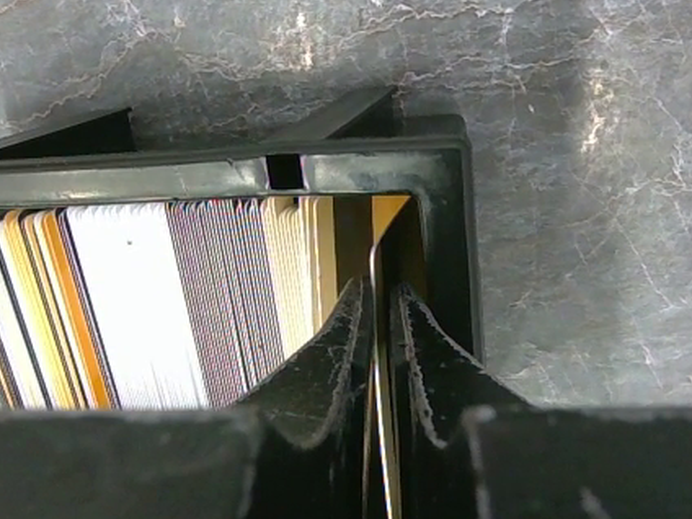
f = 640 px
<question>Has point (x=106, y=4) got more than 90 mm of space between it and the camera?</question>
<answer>Yep</answer>
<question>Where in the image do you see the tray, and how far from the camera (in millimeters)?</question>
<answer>(x=278, y=172), 129 mm</answer>
